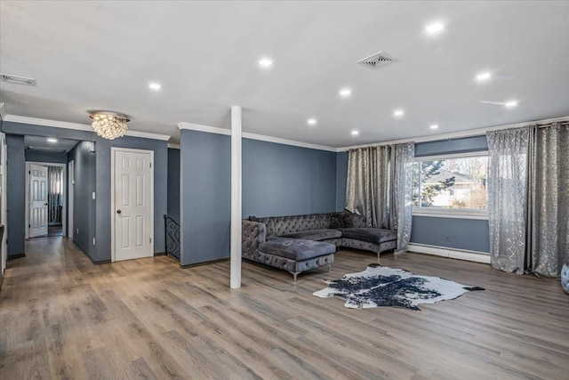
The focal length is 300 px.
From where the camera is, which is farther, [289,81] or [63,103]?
[63,103]

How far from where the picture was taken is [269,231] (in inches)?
240

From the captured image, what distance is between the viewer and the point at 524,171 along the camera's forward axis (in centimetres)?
509

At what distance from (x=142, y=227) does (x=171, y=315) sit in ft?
10.9

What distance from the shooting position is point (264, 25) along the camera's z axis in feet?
7.05

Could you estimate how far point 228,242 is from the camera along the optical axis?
19.4 feet

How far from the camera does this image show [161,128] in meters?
5.68

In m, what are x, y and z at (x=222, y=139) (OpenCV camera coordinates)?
(-1.20, -0.99, 5.82)

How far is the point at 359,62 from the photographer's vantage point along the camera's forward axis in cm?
276

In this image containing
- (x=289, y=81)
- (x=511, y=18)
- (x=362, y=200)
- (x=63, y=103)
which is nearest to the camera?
(x=511, y=18)

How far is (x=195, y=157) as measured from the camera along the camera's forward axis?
215 inches

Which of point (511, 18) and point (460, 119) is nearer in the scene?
point (511, 18)

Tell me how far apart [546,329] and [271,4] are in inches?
152

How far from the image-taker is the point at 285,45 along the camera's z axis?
2438 millimetres

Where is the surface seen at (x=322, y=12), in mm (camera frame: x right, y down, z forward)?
(252, -1178, 1991)

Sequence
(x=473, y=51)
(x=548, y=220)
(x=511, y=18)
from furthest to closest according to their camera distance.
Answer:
(x=548, y=220), (x=473, y=51), (x=511, y=18)

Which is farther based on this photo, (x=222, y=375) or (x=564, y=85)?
(x=564, y=85)

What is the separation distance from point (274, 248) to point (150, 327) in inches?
91.6

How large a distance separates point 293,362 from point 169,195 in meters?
5.72

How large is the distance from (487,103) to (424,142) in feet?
8.32

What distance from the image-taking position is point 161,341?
2719mm

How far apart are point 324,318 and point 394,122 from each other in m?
3.52

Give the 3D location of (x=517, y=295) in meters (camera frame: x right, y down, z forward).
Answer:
(3.09, 1.40, 3.96)
